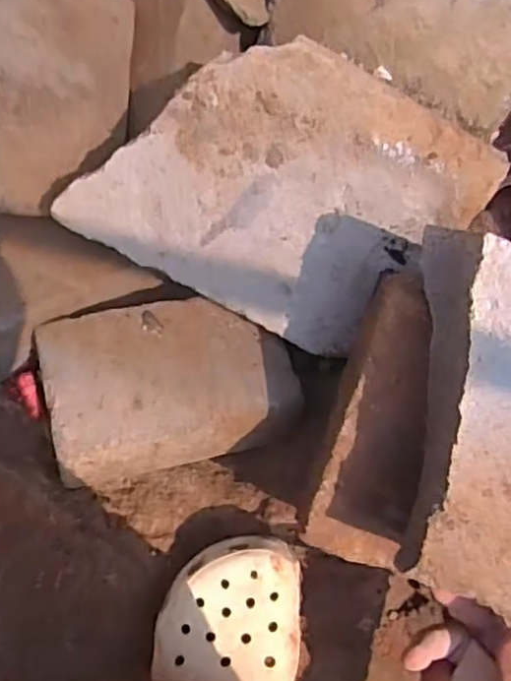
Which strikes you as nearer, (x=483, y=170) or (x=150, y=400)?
(x=483, y=170)

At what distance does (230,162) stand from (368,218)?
10.7cm

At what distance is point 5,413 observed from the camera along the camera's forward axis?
0.546 m

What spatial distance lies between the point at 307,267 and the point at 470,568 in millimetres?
241

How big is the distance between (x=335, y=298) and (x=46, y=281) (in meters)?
0.239

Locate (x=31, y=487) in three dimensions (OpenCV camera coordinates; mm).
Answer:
(-181, 120, 547)

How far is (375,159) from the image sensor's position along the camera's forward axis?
18.78 inches

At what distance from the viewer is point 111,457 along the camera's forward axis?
0.512 metres

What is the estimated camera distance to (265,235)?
506 millimetres

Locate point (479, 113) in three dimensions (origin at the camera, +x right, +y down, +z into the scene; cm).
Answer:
(16.9, -16.9, 51.3)

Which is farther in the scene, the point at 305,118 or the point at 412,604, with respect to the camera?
the point at 412,604

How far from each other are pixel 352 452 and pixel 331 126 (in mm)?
224

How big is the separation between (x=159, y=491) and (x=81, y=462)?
94mm

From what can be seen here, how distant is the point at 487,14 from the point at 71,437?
419 millimetres

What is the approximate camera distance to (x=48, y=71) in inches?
20.52

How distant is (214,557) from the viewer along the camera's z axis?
1.719 ft

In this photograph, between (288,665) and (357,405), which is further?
(288,665)

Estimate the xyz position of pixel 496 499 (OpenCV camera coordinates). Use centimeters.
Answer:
(13.8, 9.2, 38.1)

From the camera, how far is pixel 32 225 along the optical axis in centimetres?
58.0

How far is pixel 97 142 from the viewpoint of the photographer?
553 millimetres

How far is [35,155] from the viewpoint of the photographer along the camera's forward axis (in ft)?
1.764
